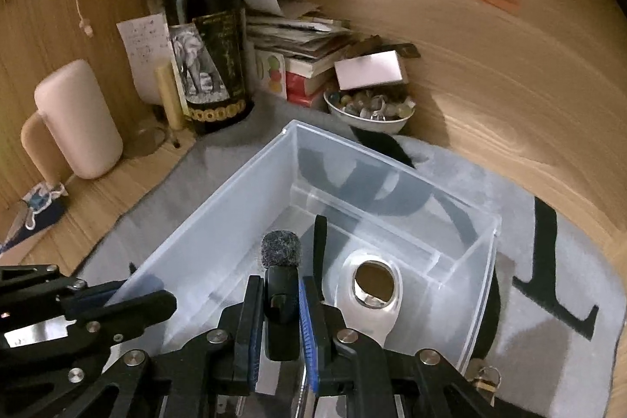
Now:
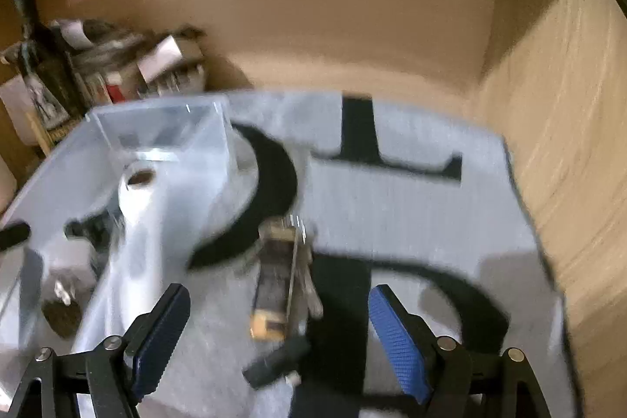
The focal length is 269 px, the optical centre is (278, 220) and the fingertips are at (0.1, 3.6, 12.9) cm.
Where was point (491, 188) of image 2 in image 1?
[606, 346]
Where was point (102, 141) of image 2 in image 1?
[289, 164]
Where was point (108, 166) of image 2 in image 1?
[284, 197]
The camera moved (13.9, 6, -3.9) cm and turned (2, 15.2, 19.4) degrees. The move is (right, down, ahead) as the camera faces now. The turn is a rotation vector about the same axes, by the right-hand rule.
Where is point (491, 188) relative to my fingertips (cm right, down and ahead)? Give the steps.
Match in image 1: (606, 346)
Lens distortion: too large to triangulate
Depth ≈ 22.5 cm
Right of the camera ≈ 23.4 cm
Down from the camera ≈ -3.5 cm
From the fingertips = (right, down, depth) − fingertips = (23.4, -3.5, 22.5) − (0.1, 3.6, 12.9) = (23.3, -7.1, 9.6) cm
Between the fingers? no
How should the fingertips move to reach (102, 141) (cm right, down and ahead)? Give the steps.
Match in image 1: (289, 164)
Lens distortion: too large to triangulate
Depth ≈ 24.5 cm
Right of the camera ≈ -19.8 cm
Down from the camera ≈ -8.8 cm
From the fingertips = (right, down, depth) − fingertips = (-19.8, -8.8, 24.5) − (0.1, 3.6, 12.9) = (-19.9, -12.4, 11.6) cm
Between the fingers? no
